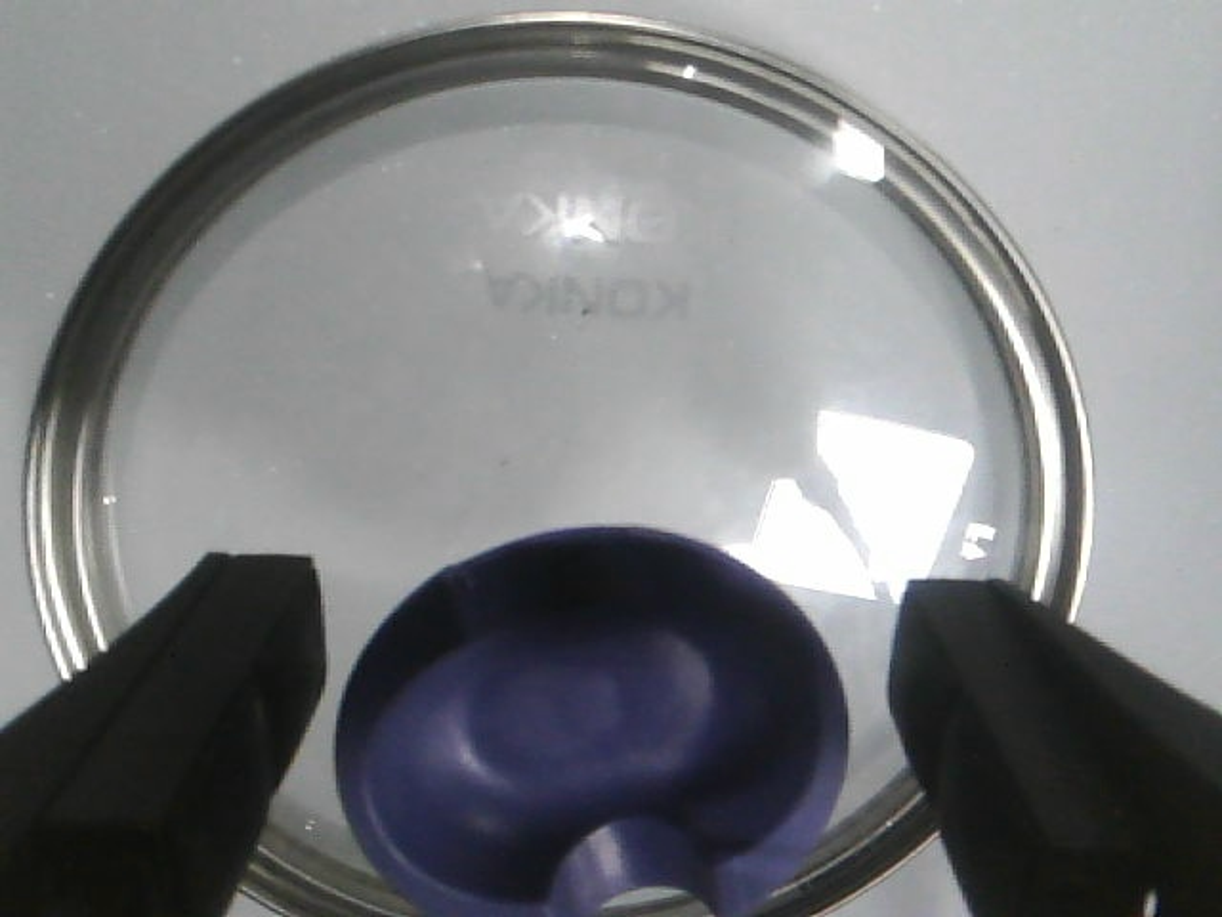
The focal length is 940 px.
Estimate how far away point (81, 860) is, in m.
0.070
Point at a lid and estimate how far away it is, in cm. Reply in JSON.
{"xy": [774, 381], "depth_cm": 15.8}
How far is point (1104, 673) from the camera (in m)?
0.085
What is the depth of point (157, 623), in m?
0.093
